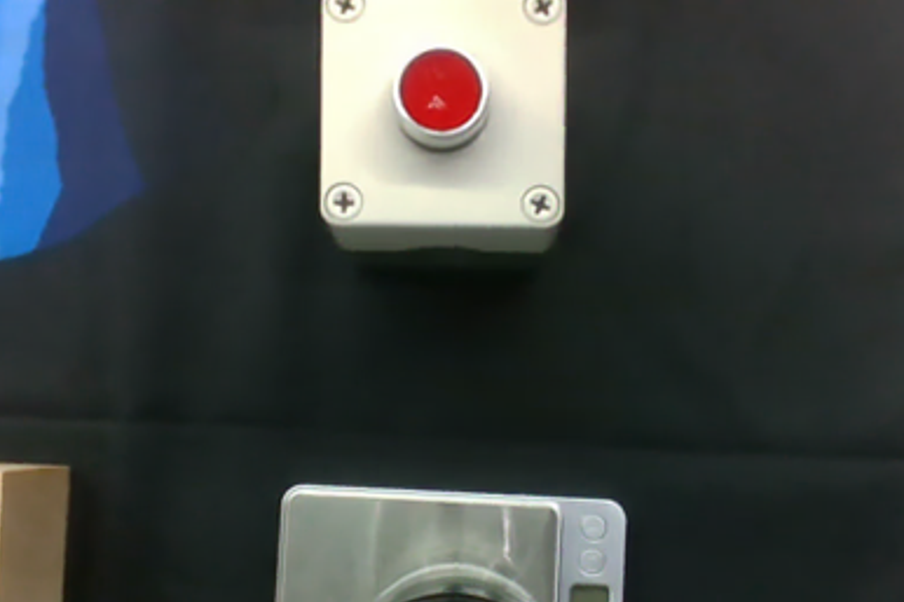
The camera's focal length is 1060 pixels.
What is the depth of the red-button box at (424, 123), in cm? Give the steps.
Physical size ≈ 7.4 cm
Endpoints: (321, 122), (564, 125)
Size in the image = sqrt((564 - 321)^2 + (125 - 122)^2) = 243 px
Distance = focal length * physical size / size in the image = 1060 * 7.4 / 243 = 32.3 cm
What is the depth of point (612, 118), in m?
0.407
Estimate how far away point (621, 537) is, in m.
0.392
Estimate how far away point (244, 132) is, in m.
0.404
